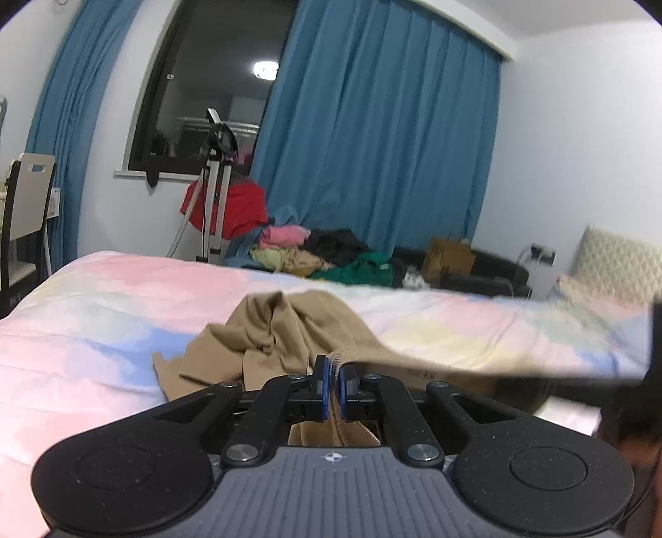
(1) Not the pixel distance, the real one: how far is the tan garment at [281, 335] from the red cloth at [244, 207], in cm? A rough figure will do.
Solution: It's about 113 centimetres.
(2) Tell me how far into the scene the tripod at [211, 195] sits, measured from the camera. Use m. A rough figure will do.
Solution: 1.08 metres from the camera.
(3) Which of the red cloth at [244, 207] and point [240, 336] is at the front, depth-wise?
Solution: Point [240, 336] is the nearer one.
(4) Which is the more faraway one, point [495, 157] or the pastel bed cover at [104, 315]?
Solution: Point [495, 157] sits farther back.
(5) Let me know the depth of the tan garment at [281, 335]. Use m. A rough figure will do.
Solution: About 0.35 metres.
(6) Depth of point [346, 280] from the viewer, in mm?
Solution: Approximately 1384 millimetres.
